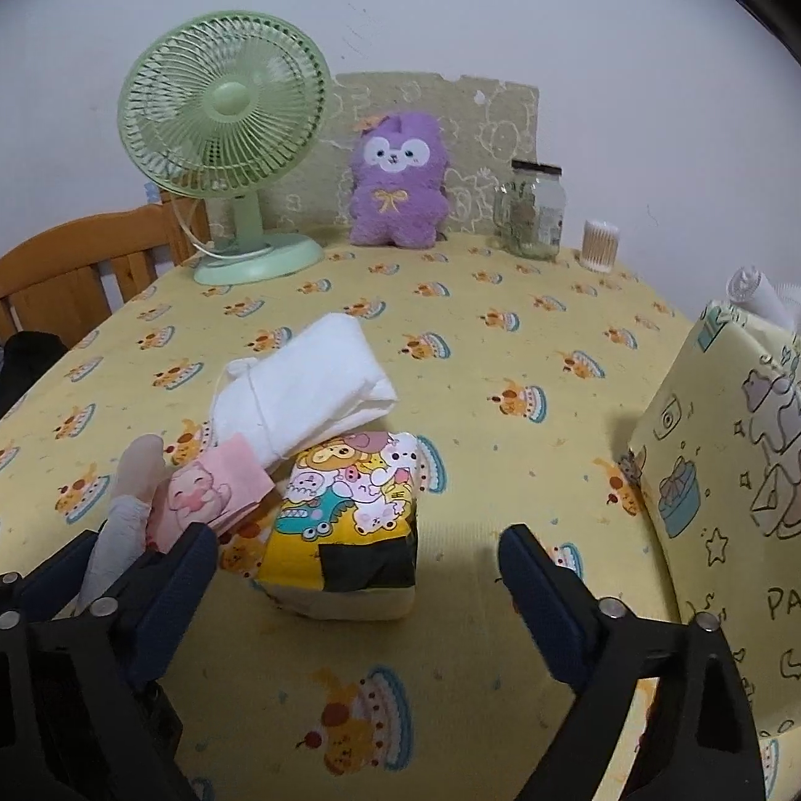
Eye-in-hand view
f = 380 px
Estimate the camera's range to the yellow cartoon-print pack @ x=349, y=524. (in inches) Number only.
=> 5.0
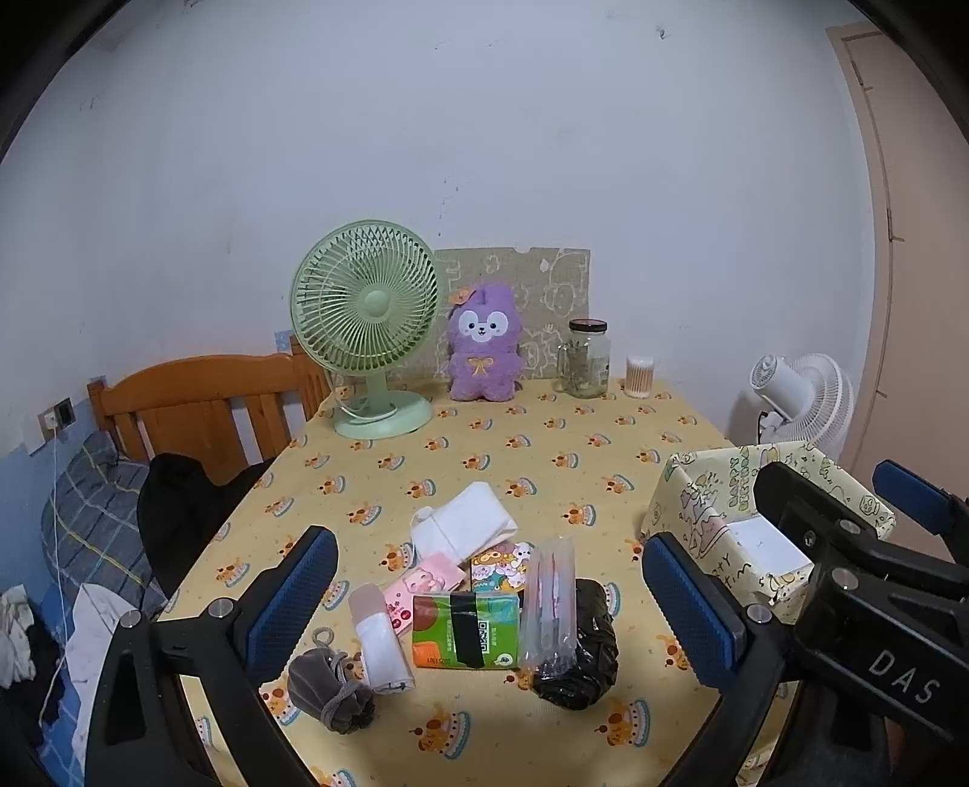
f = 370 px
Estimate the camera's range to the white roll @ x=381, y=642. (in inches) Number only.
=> 8.9
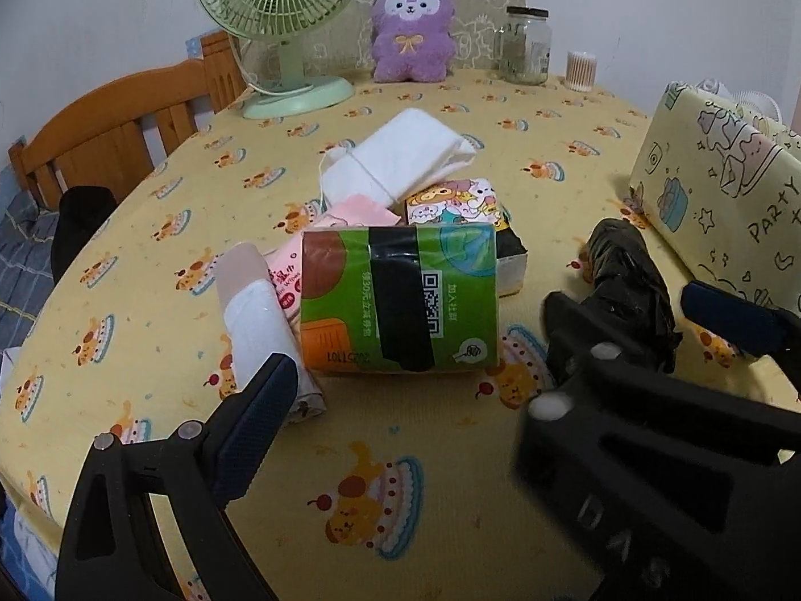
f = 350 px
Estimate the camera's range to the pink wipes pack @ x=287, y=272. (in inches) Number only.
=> 6.3
